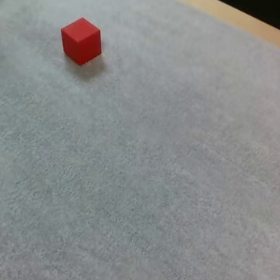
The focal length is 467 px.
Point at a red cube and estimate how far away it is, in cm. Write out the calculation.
Position in the image: (81, 41)
Opposite edges: (71, 22), (92, 59)
Size in pixels = √((92 - 71)² + (59 - 22)²) = 43 px
Physical size ≈ 5.7 cm
Depth = focal length · physical size / size in pixels = 467 · 5.7 / 43 = 61.9 cm
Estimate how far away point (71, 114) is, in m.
0.60
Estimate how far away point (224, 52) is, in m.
0.65
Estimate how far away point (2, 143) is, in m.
0.58
